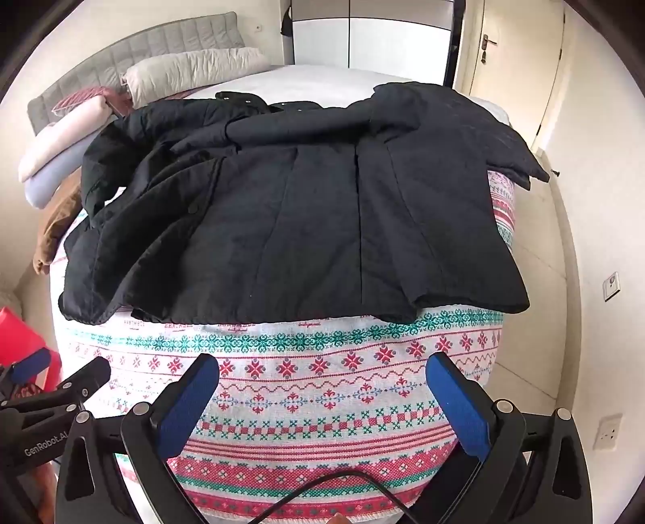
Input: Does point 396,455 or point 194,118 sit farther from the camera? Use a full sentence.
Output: Comparing how far point 396,455 and point 194,118 are from the camera, the farther is point 194,118.
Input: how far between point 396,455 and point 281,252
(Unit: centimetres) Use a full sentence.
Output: A straight line from point 396,455 to point 281,252 would be 21.7 cm long.
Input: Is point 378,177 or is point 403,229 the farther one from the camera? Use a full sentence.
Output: Of point 378,177 and point 403,229, the more remote from the camera is point 378,177.
